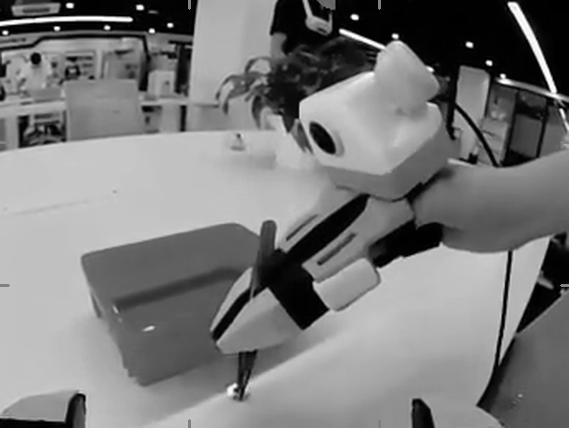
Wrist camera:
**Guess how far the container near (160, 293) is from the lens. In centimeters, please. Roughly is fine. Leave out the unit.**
30

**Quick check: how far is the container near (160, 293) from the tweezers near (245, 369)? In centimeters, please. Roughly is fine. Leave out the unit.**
13

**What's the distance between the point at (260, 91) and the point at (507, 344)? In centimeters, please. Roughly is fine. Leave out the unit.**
70

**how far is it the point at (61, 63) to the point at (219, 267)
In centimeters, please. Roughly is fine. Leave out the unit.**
506

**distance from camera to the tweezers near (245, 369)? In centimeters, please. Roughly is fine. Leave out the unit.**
21

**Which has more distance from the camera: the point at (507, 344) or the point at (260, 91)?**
point at (260, 91)

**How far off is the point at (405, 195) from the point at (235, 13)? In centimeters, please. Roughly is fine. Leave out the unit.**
312

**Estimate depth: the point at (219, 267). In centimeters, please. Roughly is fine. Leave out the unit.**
35

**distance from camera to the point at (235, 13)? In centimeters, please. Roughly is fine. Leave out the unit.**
270

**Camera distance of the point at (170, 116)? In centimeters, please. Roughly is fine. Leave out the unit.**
362

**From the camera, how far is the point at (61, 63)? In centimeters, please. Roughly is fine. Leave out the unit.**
379

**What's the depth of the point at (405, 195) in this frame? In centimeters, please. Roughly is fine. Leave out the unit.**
18

